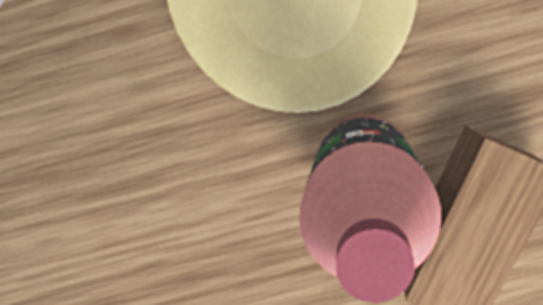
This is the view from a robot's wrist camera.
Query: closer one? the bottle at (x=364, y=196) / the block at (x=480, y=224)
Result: bottle
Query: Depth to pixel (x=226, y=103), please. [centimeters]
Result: 38.4
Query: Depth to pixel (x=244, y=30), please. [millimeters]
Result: 368
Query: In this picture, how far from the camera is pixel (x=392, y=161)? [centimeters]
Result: 23.5
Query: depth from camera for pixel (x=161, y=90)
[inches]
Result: 15.3
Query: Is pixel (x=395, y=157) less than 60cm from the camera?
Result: yes
